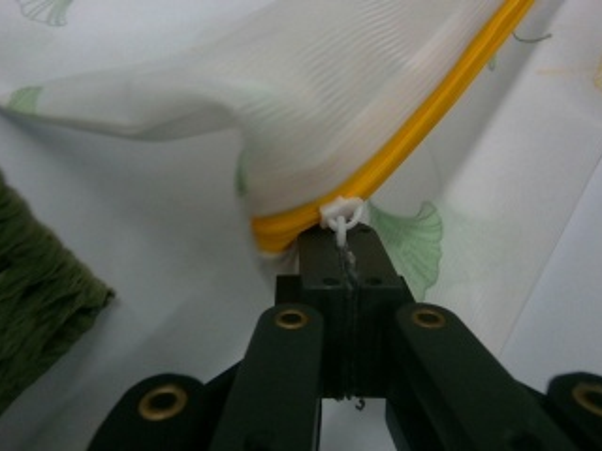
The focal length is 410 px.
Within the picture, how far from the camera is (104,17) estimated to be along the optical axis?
192 millimetres

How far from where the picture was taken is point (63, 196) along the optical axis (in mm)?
147

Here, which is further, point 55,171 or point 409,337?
point 55,171

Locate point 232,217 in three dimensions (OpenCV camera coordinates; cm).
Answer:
(-2.5, -0.3, 14.9)

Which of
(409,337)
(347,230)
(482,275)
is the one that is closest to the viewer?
(409,337)

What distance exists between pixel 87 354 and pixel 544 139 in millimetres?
194

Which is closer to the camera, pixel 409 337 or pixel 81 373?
pixel 409 337

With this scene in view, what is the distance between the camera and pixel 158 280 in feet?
0.440

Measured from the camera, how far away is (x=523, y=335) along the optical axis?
0.441 ft

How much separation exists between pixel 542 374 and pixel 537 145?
9.8 centimetres

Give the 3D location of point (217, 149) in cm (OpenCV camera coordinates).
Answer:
(-3.4, -3.0, 16.4)

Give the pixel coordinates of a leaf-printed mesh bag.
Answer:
[326, 85]

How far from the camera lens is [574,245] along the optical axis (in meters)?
0.153

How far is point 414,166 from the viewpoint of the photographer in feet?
0.538

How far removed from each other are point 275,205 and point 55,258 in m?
0.055

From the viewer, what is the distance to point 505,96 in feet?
0.604

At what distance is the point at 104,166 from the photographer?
0.156 m

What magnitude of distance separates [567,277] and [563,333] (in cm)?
2.2
